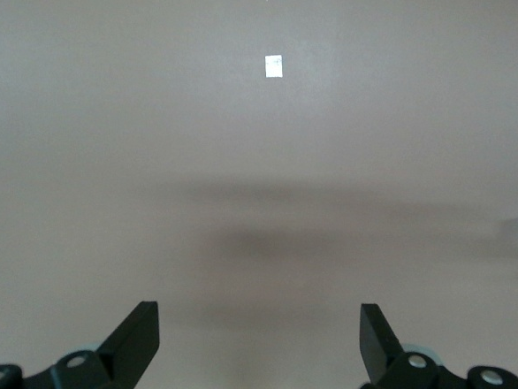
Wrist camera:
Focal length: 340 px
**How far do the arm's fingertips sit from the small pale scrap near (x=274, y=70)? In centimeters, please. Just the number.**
40.7

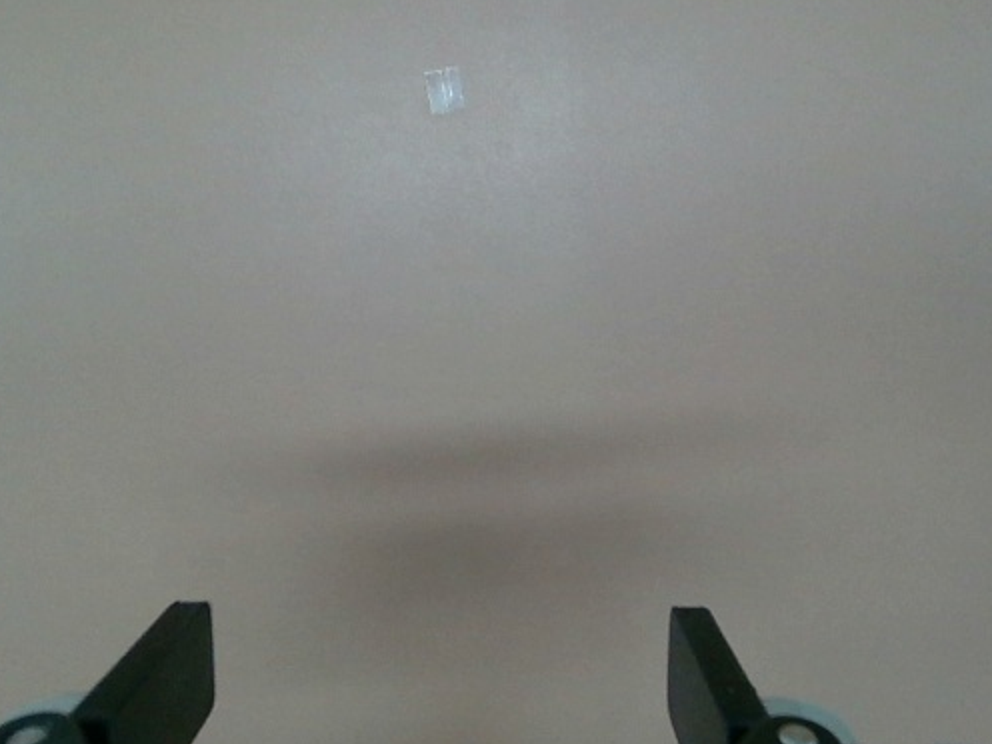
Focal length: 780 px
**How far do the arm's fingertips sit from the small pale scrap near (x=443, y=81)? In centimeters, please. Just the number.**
44.3

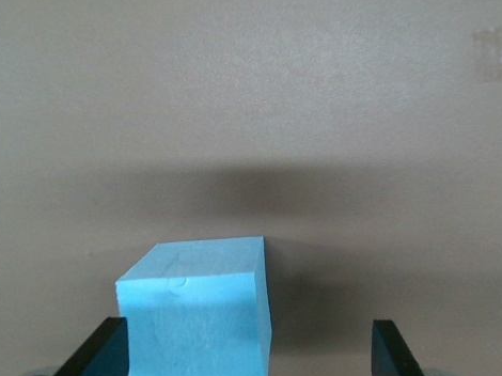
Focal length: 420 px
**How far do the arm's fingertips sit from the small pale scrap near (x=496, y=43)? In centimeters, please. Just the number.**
19.2

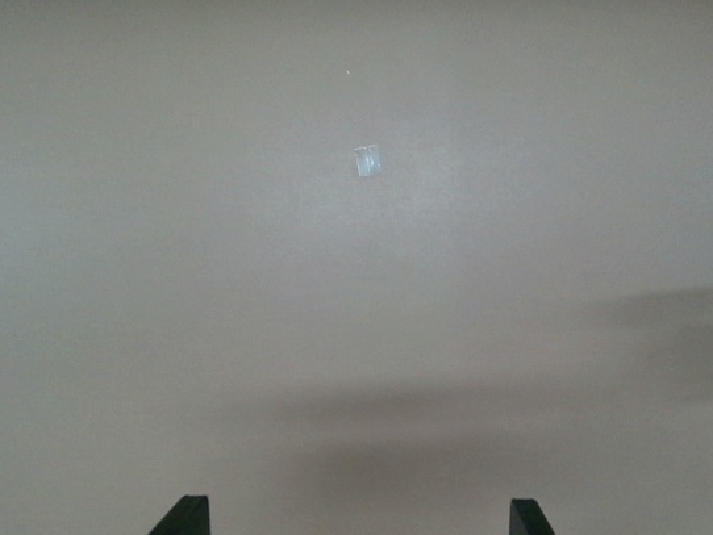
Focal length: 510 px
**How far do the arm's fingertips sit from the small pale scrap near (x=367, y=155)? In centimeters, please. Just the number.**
43.6

